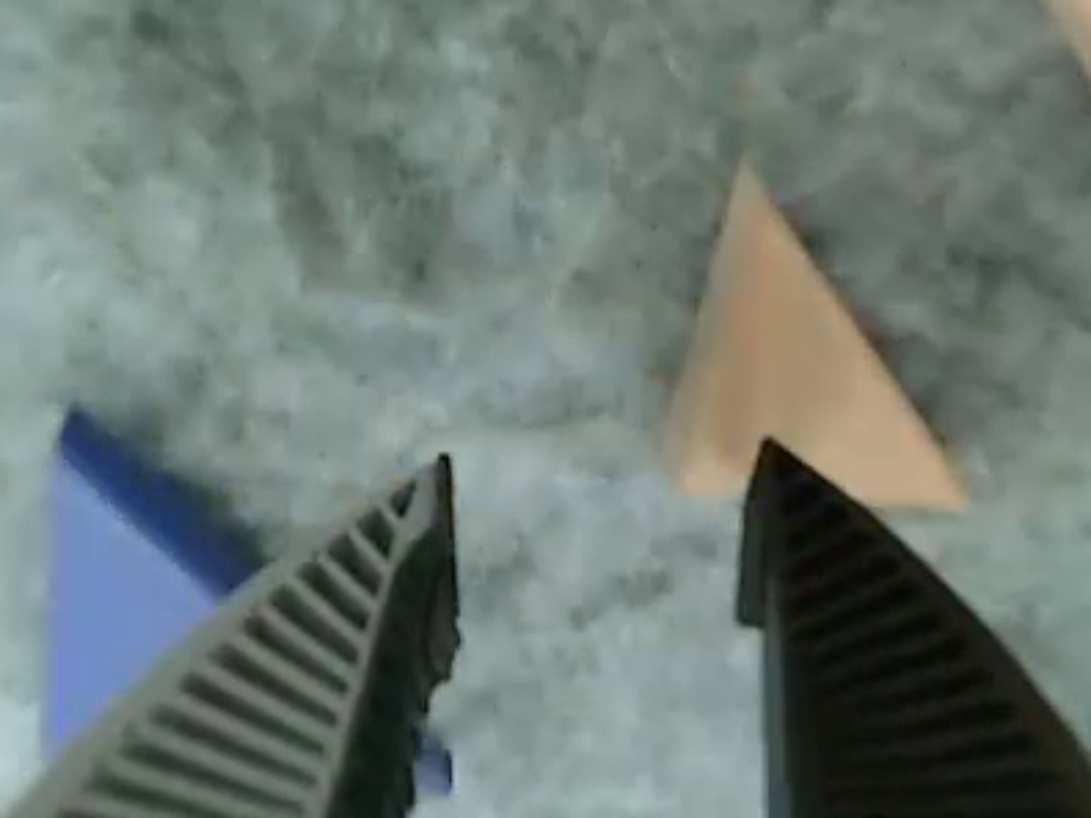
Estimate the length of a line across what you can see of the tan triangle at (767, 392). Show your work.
Actual size ≈ 2.5 cm
Edge pixels: (668, 460), (857, 331)
Apparent size = sqrt((857 - 668)^2 + (460 - 331)^2) = 229 px
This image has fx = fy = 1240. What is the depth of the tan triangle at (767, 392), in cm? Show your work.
Distance from the camera = focal length * actual size / apparent size = 1240 * 2.5 / 229 = 13.5 cm
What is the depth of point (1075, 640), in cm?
15.8
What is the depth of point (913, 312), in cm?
13.4
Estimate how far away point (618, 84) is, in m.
0.120
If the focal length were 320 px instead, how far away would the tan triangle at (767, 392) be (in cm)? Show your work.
Distance from the camera = focal length * actual size / apparent size = 320 * 2.5 / 229 = 3.5 cm
